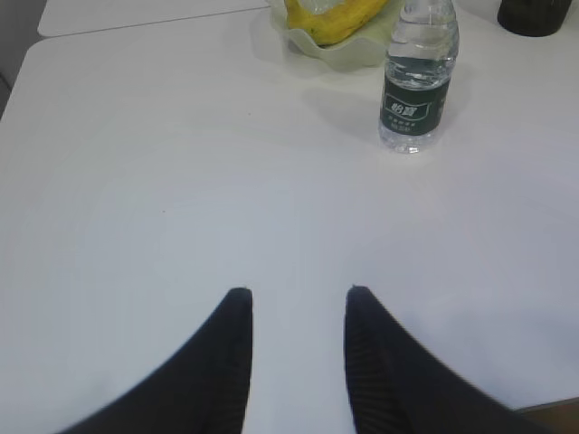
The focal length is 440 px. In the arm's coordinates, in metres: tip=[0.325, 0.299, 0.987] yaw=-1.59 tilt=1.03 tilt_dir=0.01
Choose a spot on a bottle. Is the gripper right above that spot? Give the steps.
Bottle: at (418, 80)
Where the gripper would land: below the image
Error right in the image: about 0.100 m
Error up in the image: about 0.277 m
Image right, in the arm's axes = (cos(yaw), sin(yaw)) = (cos(-1.59), sin(-1.59)) = (-0.019, -1.000)
Image up, in the arm's axes = (-sin(yaw), cos(yaw)) = (1.000, -0.019)
Move = error right * image right + error up * image up = 0.100 * (-0.019, -1.000) + 0.277 * (1.000, -0.019) = (0.275, -0.105) m
New position = tip + move = (0.325, 0.299) + (0.275, -0.105) = (0.600, 0.194) m
Distance to move = sqrt(0.275^2 + (-0.105)^2) = 0.294 m
Lined up (within 0.02 m)? 0.294 >= 0.02, so no
